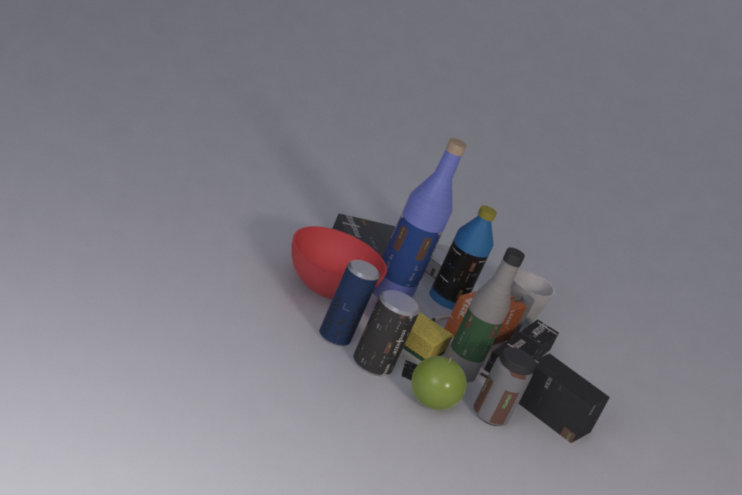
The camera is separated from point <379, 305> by 2.27 meters.
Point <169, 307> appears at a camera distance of 2.25 meters.
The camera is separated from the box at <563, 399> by 2.35 meters.
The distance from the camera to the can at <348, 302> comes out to 2.30 meters.
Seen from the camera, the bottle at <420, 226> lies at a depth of 2.46 meters.
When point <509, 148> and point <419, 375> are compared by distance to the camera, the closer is point <419, 375>.
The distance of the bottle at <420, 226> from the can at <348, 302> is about 0.23 meters.
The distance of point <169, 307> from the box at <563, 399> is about 0.63 meters.
